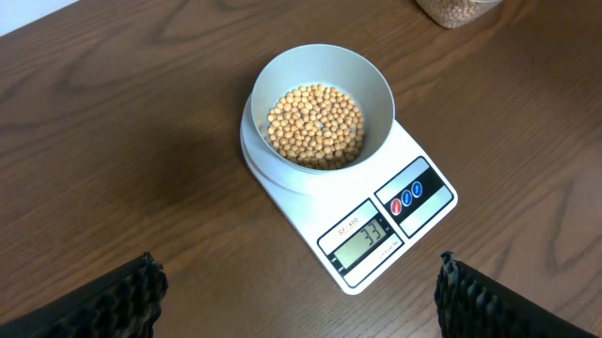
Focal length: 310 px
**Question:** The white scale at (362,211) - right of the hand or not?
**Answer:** Yes.

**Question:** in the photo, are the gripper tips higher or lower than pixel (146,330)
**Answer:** The gripper tips are higher in the photo.

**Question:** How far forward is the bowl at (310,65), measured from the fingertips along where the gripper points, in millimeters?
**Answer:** Around 229 millimeters forward.

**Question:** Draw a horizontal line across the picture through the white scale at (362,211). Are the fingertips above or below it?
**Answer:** In the picture, the fingertips are below the white scale at (362,211).

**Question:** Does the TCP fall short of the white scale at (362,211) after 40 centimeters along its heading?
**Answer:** No.

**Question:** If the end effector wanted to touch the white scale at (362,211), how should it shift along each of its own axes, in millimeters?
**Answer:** Shift 57 millimeters right, 92 millimeters down and 173 millimeters forward.

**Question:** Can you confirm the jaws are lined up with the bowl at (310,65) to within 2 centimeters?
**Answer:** No.

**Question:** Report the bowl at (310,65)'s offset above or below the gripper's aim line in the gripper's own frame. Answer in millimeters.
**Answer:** The up/down offset of the bowl at (310,65) from the tool axis, in the gripper's own frame, is 34 millimeters up.

